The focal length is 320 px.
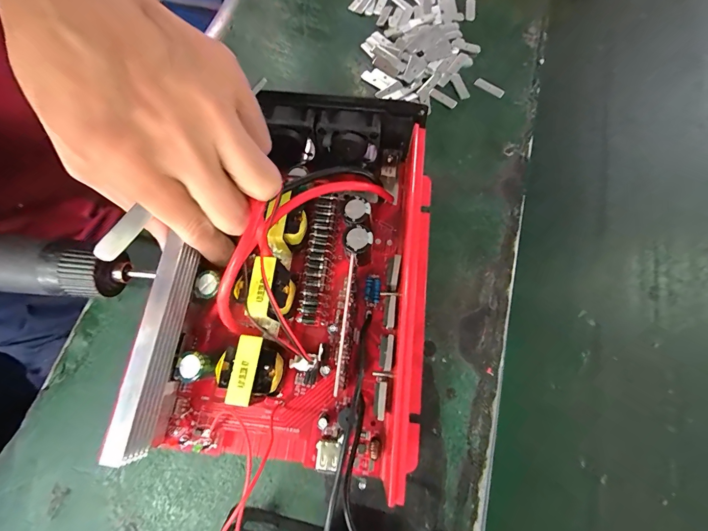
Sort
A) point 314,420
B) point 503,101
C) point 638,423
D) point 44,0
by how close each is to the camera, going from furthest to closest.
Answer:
point 638,423
point 503,101
point 314,420
point 44,0

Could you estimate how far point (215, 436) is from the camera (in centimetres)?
18.2

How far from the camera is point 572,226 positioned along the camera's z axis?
0.922m

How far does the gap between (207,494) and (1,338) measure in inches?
14.46

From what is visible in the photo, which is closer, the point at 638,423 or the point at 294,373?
the point at 294,373

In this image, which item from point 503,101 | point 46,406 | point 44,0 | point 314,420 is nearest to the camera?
point 44,0

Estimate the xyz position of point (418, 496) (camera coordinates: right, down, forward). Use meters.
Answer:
(0.037, 0.133, 0.186)

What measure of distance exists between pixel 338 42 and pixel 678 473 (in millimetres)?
1443

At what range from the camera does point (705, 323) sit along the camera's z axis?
0.885m

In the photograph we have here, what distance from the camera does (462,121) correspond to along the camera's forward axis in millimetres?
268

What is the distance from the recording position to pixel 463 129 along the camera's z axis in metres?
0.266

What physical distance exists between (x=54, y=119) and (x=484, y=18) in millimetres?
347

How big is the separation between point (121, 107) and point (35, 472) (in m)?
0.225

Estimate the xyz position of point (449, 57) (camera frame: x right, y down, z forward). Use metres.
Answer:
(0.083, -0.181, 0.282)

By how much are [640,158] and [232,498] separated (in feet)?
2.978

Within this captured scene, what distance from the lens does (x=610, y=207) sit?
2.664 ft

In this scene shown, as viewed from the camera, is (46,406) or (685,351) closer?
(46,406)

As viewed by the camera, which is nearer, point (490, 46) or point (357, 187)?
point (357, 187)

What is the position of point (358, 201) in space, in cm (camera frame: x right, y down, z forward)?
(0.3, -3.8, 19.1)

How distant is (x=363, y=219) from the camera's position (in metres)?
0.189

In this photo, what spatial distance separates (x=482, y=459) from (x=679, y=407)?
4.033ft

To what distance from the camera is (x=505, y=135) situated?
0.857 feet

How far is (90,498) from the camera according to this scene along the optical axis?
0.626 feet
